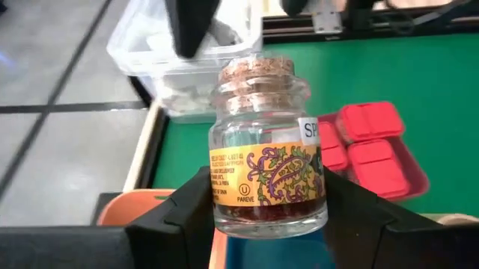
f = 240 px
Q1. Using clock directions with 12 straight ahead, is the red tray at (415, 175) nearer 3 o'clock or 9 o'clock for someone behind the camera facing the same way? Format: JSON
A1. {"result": "3 o'clock"}

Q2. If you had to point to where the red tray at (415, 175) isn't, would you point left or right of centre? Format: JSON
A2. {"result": "left"}

